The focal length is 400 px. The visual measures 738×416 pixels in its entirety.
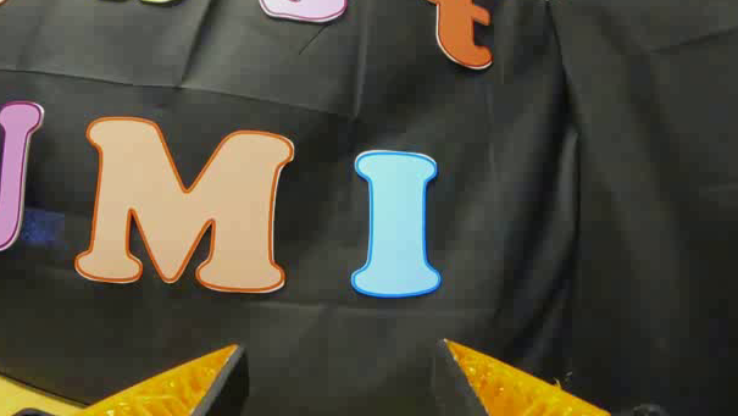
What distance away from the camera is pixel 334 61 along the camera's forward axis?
0.75 m

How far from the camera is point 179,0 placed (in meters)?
0.62

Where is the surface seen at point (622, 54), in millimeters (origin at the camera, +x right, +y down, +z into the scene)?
(731, -470, 855)

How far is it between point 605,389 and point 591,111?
83.1cm

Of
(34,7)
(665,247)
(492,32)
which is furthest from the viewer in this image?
(492,32)

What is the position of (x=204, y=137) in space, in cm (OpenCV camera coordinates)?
(-29.4, -14.1, 64.5)

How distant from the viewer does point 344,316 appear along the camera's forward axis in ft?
2.25

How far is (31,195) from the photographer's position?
510 mm

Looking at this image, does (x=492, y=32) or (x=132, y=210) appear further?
(x=492, y=32)

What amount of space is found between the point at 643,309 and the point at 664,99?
0.58 m

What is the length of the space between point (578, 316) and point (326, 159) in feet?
2.49

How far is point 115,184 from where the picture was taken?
0.58 meters

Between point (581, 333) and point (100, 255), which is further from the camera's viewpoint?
point (581, 333)

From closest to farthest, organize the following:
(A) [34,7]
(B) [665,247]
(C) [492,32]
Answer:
1. (A) [34,7]
2. (B) [665,247]
3. (C) [492,32]

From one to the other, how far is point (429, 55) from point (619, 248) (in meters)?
0.70

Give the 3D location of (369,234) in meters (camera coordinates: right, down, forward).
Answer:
(0.001, 0.057, 0.728)

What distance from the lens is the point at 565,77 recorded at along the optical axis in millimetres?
1029

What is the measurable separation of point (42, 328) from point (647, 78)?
1535 mm

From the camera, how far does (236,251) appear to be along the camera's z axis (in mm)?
647

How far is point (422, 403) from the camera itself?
2.308 feet

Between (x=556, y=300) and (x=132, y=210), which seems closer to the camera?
(x=132, y=210)

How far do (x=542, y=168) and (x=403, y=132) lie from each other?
36.9 cm

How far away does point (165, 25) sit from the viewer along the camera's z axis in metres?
0.61
